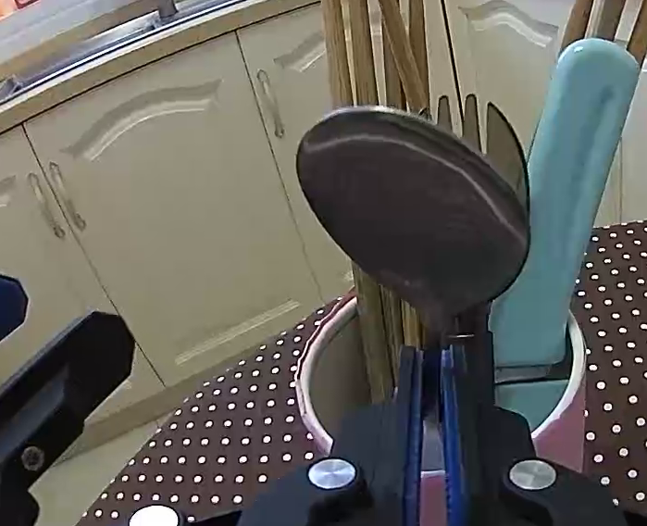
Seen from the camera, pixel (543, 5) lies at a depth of 765 millimetres.
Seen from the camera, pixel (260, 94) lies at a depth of 1016 millimetres.
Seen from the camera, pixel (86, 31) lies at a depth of 1311 millimetres.
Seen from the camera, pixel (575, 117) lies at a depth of 119 millimetres.
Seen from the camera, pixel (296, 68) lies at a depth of 1017 millimetres.
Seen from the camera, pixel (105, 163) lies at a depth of 967 millimetres.
